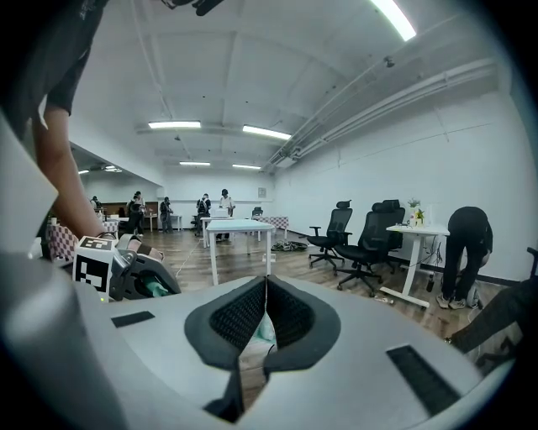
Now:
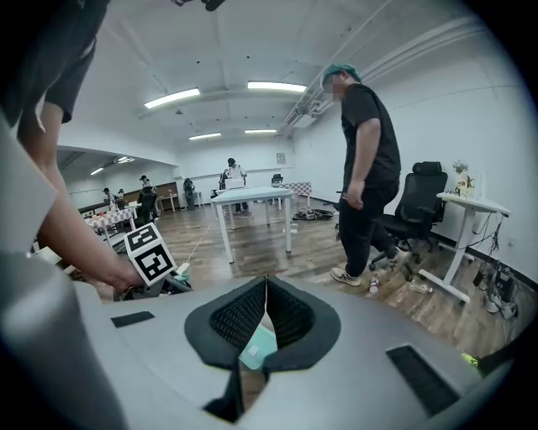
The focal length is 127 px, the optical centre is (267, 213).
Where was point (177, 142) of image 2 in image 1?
[167, 163]
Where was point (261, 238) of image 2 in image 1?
[242, 265]
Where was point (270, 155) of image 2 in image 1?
[252, 189]
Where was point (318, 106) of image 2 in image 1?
[299, 151]
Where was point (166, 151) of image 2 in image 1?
[155, 170]
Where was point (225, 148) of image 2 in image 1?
[212, 177]
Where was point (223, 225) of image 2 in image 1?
[213, 251]
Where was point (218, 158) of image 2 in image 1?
[205, 185]
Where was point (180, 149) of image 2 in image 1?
[168, 170]
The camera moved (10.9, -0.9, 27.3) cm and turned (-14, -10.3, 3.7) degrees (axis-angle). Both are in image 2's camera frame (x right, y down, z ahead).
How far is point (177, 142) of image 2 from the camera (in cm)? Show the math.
In image 1: (167, 163)
Lens distortion: too large to triangulate
Depth by eye ~ 463.8 cm
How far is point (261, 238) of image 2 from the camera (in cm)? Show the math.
In image 1: (242, 265)
Lens distortion: small
Without the rotation = (242, 265) rotated by (14, 10.3, -3.7) degrees = (268, 232)
Disparity in x = 268 - 261 = 7 px, too small to triangulate
Depth by eye ~ 198.5 cm
